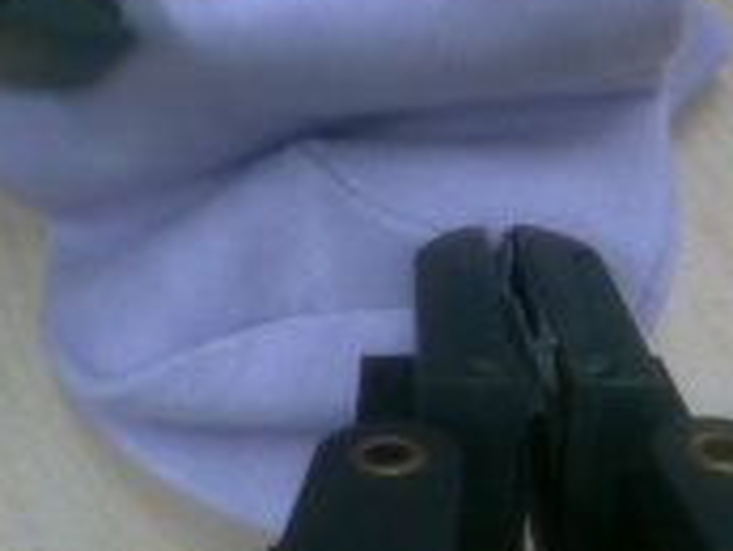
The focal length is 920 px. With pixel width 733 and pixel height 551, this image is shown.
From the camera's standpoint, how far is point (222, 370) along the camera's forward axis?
9.8cm

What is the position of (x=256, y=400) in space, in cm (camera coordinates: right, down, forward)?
(-1.1, 1.3, 9.8)

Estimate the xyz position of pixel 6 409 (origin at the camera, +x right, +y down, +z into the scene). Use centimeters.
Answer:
(-5.0, 1.9, 13.2)

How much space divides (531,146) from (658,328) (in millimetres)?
41

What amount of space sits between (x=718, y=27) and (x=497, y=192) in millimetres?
61

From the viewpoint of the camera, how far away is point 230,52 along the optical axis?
0.091m

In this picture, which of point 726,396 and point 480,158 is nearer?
point 480,158

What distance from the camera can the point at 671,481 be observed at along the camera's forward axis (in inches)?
2.48

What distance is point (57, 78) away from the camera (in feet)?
0.278

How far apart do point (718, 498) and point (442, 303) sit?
0.098 feet

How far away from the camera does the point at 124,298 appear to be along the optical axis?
10.2 cm

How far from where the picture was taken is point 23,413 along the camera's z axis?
5.16 inches

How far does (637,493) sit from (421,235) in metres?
0.037

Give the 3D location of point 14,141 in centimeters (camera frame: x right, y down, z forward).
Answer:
(-4.0, -1.5, 10.6)

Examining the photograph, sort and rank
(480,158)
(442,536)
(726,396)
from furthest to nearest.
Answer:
(726,396) > (480,158) > (442,536)

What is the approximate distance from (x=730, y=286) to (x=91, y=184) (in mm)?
83

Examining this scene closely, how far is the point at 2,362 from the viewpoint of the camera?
13.4 cm

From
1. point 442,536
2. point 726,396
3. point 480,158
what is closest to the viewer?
point 442,536

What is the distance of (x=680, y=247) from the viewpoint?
125 mm

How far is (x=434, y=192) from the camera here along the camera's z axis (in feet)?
0.313

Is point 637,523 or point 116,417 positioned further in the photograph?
point 116,417
